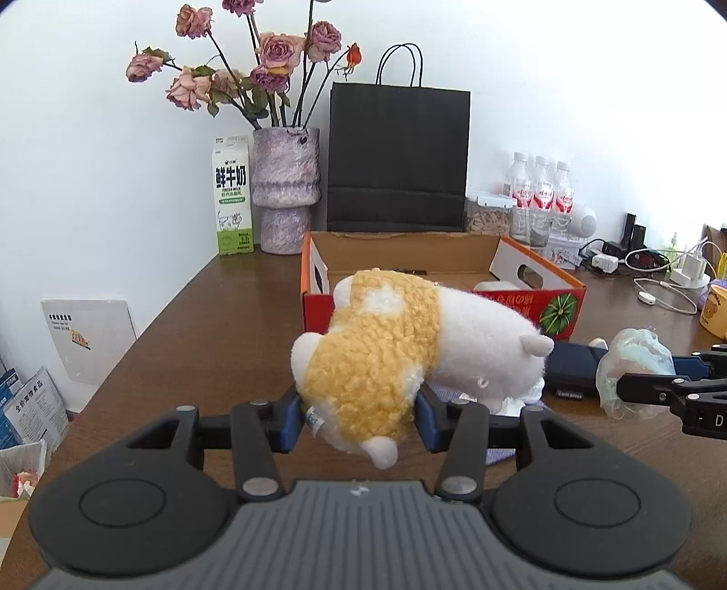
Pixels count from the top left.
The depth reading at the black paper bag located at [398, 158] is 22.4 inches.
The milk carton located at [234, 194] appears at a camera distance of 23.4 inches.
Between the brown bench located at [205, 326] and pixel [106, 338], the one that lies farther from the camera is pixel [106, 338].
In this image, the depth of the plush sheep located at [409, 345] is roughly 5.5 inches.
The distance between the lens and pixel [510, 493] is 2.1 inches.
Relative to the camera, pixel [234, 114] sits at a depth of 24.0 inches.
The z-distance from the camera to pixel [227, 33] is 20.5 inches.
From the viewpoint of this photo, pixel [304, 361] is 5.1 inches away.
